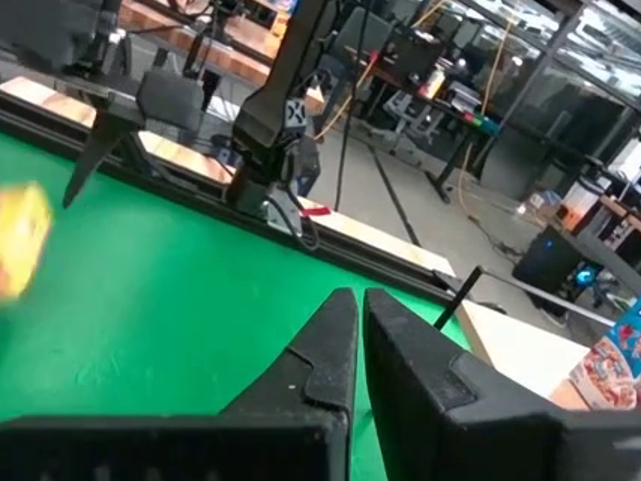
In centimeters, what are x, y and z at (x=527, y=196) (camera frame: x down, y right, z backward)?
(-47.4, 220.7, -517.2)

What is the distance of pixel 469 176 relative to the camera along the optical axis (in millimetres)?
5086

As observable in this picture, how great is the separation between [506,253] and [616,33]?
8.002 ft

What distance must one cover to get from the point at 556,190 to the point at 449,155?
127.4 cm

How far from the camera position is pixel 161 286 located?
0.475m

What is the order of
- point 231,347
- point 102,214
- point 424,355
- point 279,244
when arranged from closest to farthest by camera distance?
point 424,355, point 231,347, point 102,214, point 279,244

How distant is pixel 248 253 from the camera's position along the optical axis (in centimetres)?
60.0

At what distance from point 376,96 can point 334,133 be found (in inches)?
24.80

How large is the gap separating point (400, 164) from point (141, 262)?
14.985ft

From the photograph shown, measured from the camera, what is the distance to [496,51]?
4.627 m

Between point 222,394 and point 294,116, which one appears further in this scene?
point 294,116

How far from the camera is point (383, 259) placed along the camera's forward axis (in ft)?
2.441

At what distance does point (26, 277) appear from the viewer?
34.3 centimetres

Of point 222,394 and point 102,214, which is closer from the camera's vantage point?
point 222,394

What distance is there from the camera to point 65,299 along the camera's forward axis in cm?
40.5

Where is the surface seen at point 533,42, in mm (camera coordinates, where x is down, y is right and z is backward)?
(-1887, 2038, -4594)

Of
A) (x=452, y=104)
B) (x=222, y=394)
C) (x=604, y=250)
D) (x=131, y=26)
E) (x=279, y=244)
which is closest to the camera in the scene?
(x=222, y=394)

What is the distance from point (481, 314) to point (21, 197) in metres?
0.357

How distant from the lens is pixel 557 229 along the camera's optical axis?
137.73 inches

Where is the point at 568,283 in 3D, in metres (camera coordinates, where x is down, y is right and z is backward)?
(0.297, 1.729, -3.393)

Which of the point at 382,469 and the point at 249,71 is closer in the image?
the point at 382,469

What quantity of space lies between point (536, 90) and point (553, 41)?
468 millimetres

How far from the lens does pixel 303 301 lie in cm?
57.1
